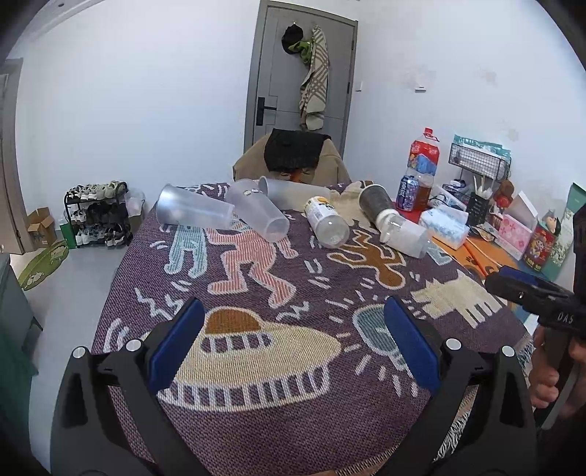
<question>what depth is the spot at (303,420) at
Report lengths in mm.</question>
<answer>~155 mm</answer>
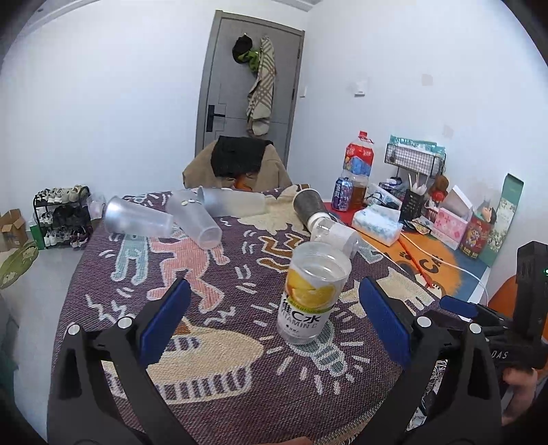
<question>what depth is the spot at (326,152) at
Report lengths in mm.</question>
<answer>~1506 mm</answer>
